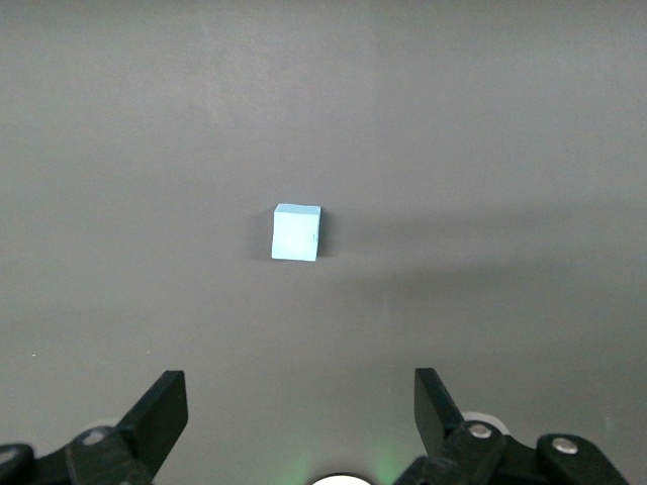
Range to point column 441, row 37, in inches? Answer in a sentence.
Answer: Point column 441, row 37 sits 19.3 in from the camera.
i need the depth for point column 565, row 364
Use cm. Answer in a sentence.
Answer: The distance between the lens and point column 565, row 364 is 61.1 cm.
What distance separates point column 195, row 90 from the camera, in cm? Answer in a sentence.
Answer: The distance between the lens and point column 195, row 90 is 51.5 cm.
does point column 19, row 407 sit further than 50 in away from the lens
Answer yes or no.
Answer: No.
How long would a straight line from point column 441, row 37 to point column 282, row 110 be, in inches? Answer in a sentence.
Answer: The estimated distance from point column 282, row 110 to point column 441, row 37 is 8.7 in.
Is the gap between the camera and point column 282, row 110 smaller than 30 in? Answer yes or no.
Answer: Yes.
